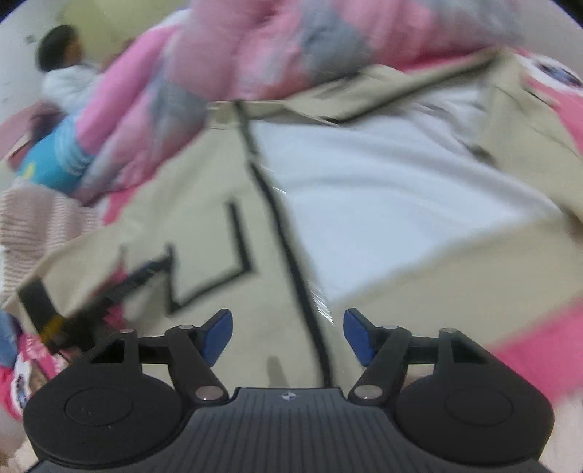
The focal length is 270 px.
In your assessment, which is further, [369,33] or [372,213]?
[369,33]

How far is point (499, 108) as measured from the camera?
0.19 metres

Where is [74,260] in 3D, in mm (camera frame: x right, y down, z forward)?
(-411, 18, 401)

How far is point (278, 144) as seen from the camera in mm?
372

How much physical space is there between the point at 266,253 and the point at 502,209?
0.754 ft

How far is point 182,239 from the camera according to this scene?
1.122ft

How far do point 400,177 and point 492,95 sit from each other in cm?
15.2

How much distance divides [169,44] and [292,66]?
0.987 ft

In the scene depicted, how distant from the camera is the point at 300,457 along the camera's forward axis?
4.1 cm

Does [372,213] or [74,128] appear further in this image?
[74,128]

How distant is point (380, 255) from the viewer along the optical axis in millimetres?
220

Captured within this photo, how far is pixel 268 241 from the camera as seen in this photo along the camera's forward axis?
28.0 cm

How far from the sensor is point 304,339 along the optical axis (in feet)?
0.68

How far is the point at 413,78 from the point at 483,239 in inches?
9.83

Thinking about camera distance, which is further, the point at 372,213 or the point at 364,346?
the point at 372,213

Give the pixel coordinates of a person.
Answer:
(62, 66)

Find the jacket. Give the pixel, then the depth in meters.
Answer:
[219, 233], 0.318 meters

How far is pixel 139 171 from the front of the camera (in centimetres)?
50.9

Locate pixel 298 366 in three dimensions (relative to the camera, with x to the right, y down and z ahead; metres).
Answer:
(0.006, 0.089, 0.197)
